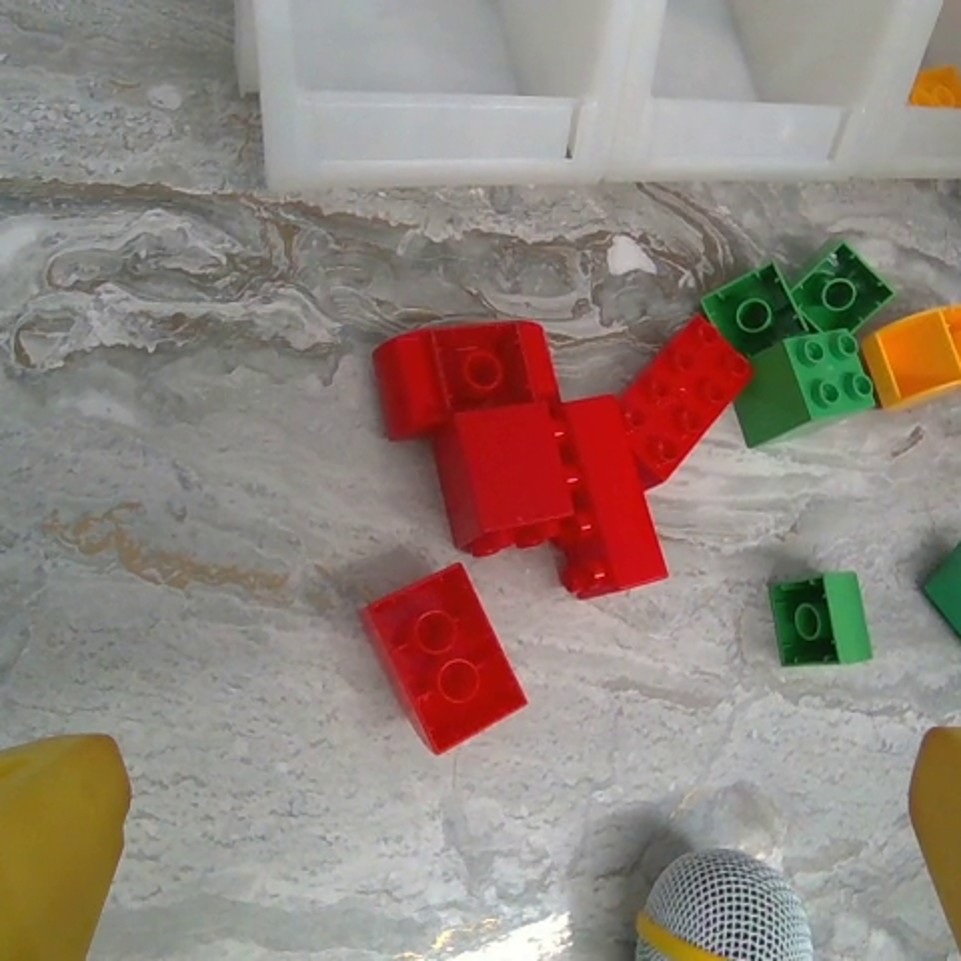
In a right-to-left scan of the image, is the orange lego located at x=937, y=351 met before or after the midpoint?
Answer: Before.
Suppose a robot must pull the orange lego located at x=937, y=351, not push it, so it lines up with the image centre. Which side of the orange lego located at x=937, y=351 should the gripper hold, left or right?
Answer: Left.
Pulling a blind down over this picture from the top, which disappears first: the orange lego located at x=937, y=351 or the red lego located at x=435, y=639?
Answer: The orange lego.
